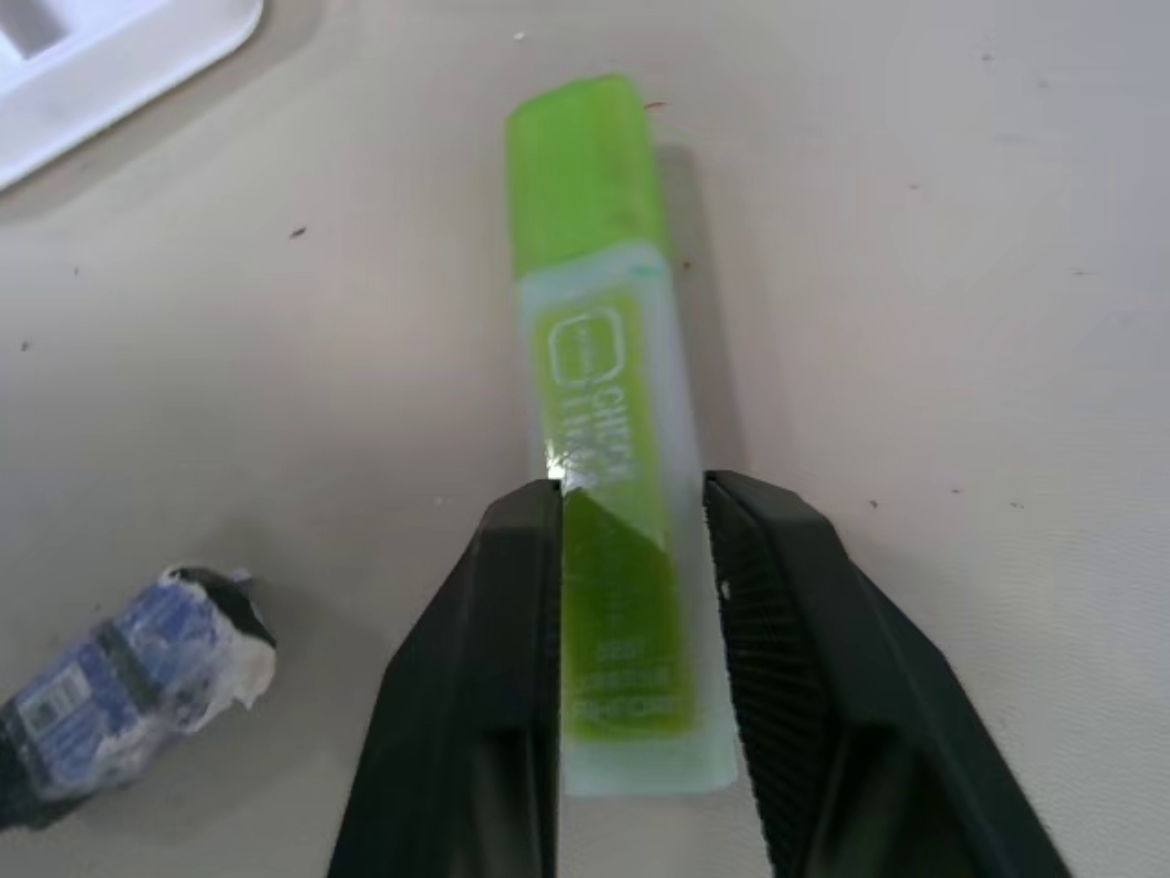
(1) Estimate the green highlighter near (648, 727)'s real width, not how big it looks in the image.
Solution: The width across the green highlighter near (648, 727) works out to 0.021m.
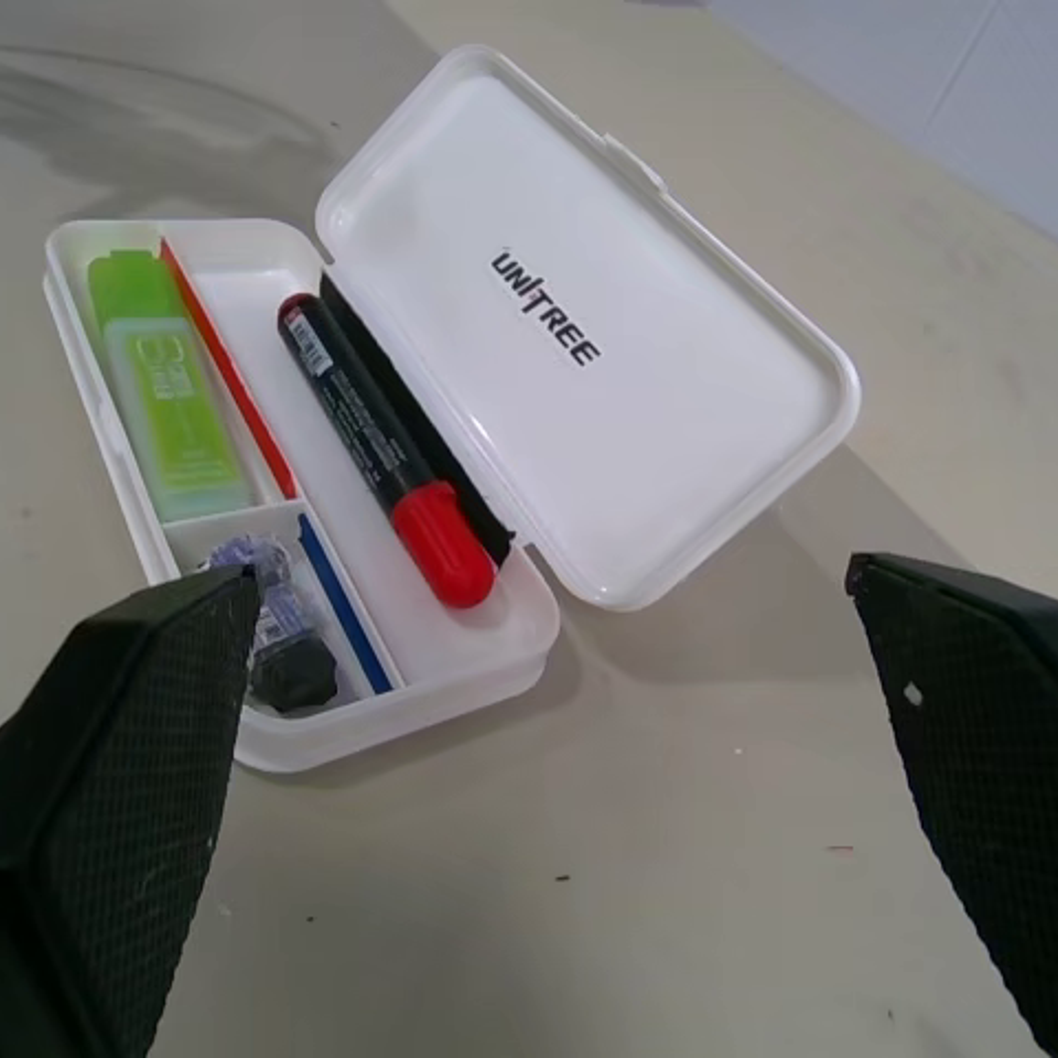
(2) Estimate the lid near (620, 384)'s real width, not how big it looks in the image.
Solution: The width across the lid near (620, 384) works out to 0.092m.
